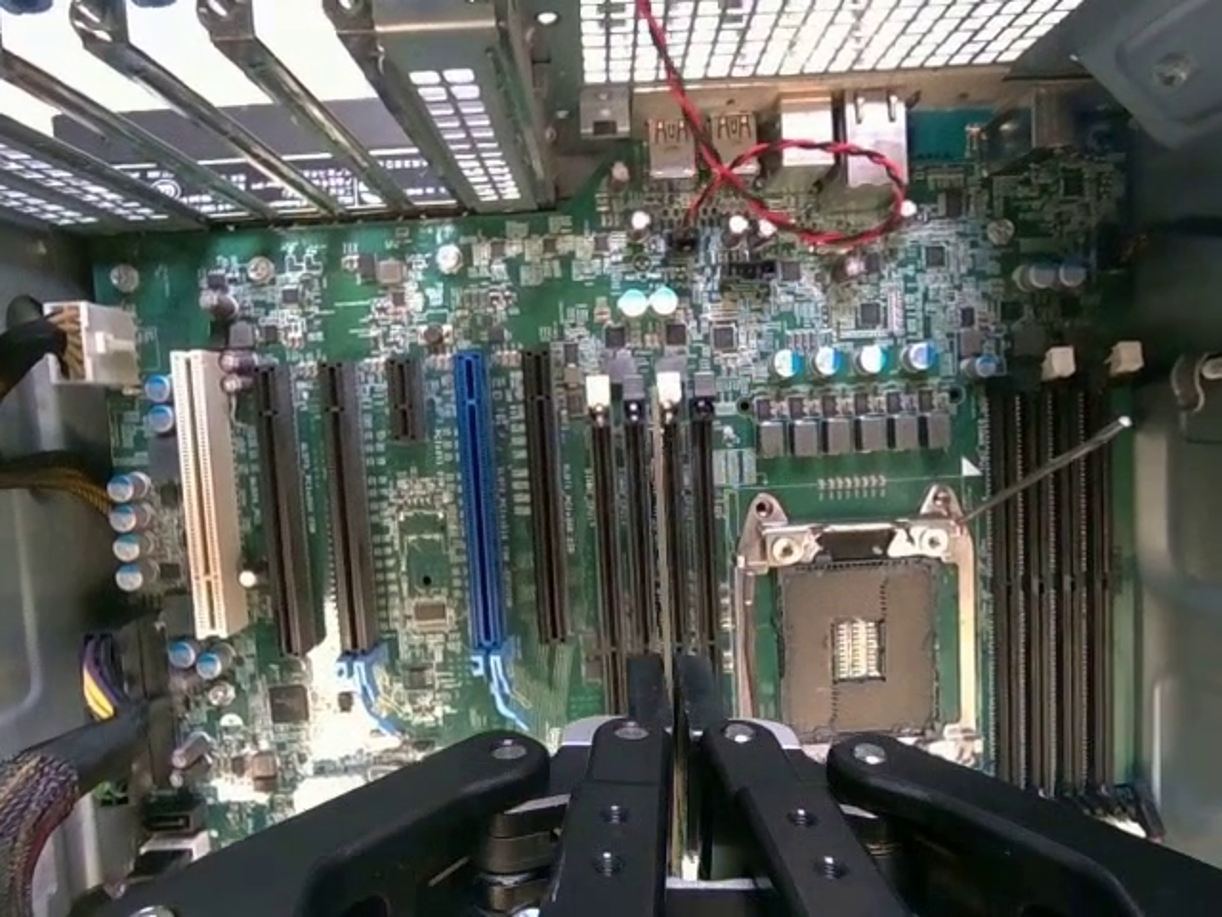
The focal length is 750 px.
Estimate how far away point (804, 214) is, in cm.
23.3
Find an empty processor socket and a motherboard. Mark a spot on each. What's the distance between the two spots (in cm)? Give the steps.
Empty processor socket: pixel (860, 640), depth ~ 24.1 cm
Motherboard: pixel (430, 344), depth ~ 23.5 cm
Gap in the image plane ~ 16.6 cm
Depth gap = 24.1 - 23.5 = 0.6 cm
Straight-line distance = sqrt(gap in the image plane**2 + depth gap**2) = sqrt(16.6**2 + 0.6**2) = 16.6 cm
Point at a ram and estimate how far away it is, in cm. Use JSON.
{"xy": [665, 570], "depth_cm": 23.7}
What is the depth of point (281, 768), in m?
0.243
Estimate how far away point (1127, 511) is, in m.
0.240
